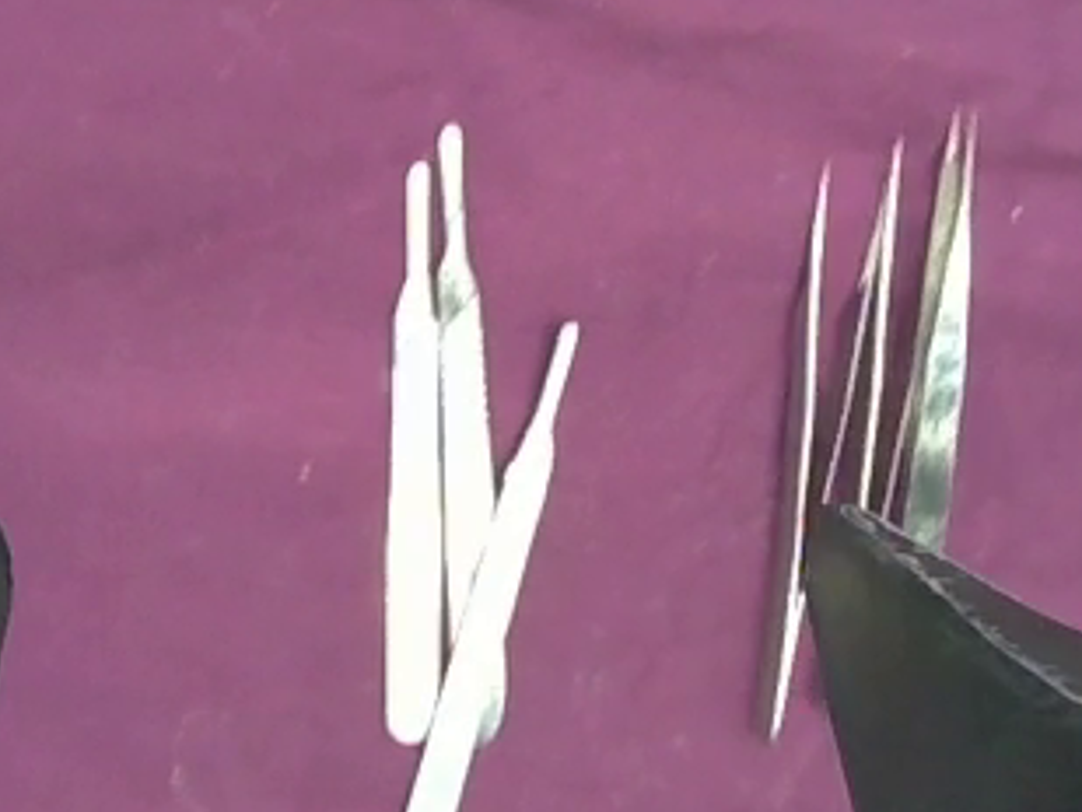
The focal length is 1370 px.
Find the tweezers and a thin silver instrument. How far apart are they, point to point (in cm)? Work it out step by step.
Tweezers: at (919, 460), depth ≈ 31.8 cm
Thin silver instrument: at (442, 768), depth ≈ 30.5 cm
Difference in the image plane ≈ 13.0 cm
Depth difference = 31.8 − 30.5 = 1.3 cm
Straight-line distance = √(difference in the image plane² + depth difference²) = √(13.0² + 1.3²) = 13.1 cm
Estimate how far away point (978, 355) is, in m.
0.32
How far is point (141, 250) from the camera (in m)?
0.28
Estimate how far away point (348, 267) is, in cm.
29.2
